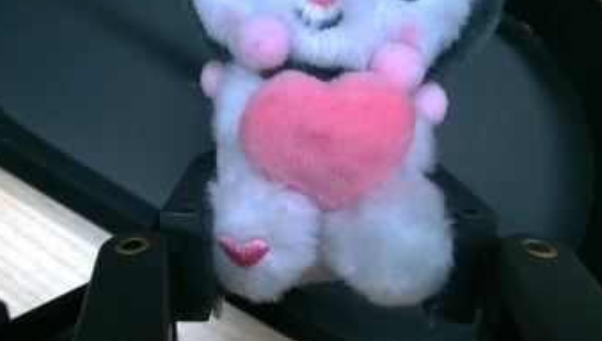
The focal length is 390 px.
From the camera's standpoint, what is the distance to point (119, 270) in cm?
6.1

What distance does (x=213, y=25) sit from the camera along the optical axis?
0.216 ft

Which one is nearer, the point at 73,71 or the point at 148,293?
the point at 148,293

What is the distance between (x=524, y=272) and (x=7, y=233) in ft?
0.539

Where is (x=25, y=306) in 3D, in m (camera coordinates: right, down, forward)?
(-0.101, 0.050, 0.136)

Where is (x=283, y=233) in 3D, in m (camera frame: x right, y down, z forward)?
(-0.003, 0.009, 0.057)

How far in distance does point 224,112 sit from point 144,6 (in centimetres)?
11.3

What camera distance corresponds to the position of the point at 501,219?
156 millimetres

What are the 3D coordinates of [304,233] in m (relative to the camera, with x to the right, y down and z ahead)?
(0.000, 0.009, 0.058)

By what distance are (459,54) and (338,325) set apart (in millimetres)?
111

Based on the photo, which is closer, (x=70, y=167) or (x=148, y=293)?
(x=148, y=293)

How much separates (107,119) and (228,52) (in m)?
0.100

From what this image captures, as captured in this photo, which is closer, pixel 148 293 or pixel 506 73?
pixel 148 293

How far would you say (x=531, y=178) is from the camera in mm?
159

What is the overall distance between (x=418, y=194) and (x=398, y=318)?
4.19 inches

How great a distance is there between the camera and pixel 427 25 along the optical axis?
2.41 inches

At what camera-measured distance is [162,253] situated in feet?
0.218

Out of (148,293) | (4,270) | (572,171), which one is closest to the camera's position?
(148,293)

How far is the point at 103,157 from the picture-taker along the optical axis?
14.4 centimetres

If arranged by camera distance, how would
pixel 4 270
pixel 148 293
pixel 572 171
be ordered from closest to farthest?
1. pixel 148 293
2. pixel 4 270
3. pixel 572 171

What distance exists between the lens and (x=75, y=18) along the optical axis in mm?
149

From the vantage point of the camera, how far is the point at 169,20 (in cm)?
15.2
